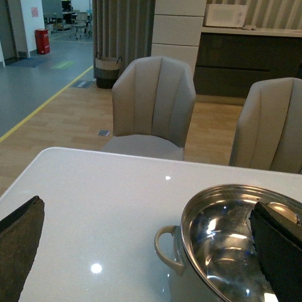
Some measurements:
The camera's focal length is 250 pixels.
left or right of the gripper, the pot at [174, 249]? I'd say right.
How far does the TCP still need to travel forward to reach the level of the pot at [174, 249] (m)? Still 0.171m.
